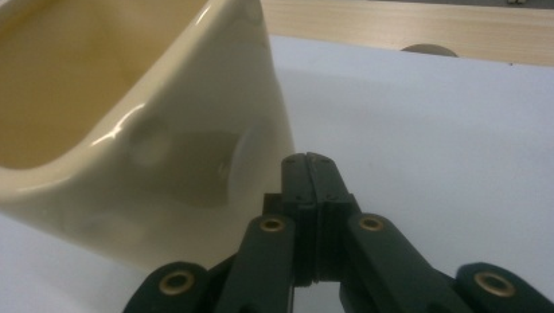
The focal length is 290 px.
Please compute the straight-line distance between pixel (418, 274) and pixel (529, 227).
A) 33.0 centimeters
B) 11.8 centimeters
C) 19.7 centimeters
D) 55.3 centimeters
B
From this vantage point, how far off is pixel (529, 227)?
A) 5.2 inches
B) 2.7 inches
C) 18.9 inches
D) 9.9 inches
A
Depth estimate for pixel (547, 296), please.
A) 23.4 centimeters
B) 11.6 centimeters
B
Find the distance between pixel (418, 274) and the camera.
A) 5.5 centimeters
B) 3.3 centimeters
A
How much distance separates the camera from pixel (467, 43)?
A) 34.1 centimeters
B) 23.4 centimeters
B
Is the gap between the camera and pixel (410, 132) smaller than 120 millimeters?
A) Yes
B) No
B
